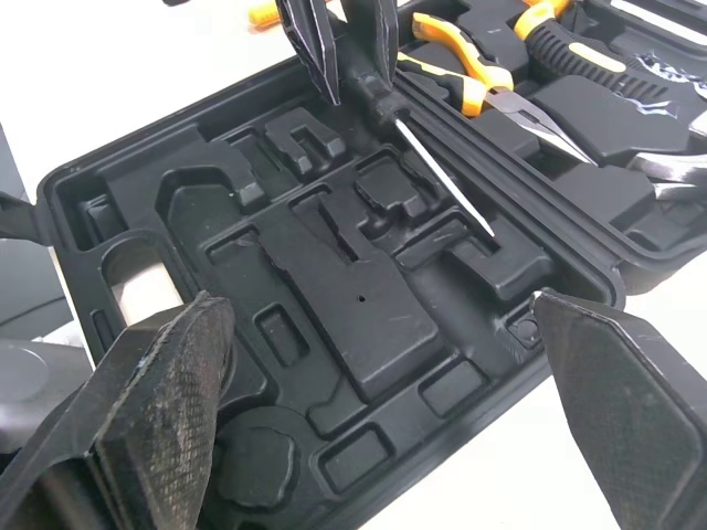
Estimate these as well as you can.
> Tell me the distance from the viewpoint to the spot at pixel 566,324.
8.6 cm
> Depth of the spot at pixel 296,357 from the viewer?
18.4 cm
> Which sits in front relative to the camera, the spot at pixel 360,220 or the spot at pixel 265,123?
the spot at pixel 360,220
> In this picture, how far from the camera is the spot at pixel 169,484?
6.3 cm
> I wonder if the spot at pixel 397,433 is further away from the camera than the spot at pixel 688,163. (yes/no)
no
